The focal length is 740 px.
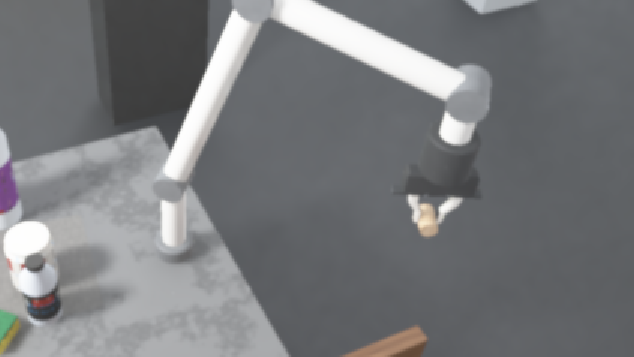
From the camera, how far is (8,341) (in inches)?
45.41

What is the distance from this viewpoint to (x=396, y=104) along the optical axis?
2762mm

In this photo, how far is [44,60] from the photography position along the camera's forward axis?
269.4cm

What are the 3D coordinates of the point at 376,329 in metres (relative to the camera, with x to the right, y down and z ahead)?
(0.161, 0.409, 2.045)

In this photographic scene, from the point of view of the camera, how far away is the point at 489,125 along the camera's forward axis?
8.986 feet

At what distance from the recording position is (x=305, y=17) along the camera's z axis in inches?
36.44

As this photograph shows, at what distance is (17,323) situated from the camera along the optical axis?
3.829ft

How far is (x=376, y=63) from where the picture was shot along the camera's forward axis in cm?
94.7

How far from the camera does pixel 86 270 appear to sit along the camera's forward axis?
1.282 metres

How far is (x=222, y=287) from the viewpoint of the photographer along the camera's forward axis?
1.297 meters

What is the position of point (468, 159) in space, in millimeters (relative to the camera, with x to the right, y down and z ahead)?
(201, -26, 1009)

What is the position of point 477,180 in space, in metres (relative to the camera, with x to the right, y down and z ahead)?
(0.225, 0.003, 1.068)
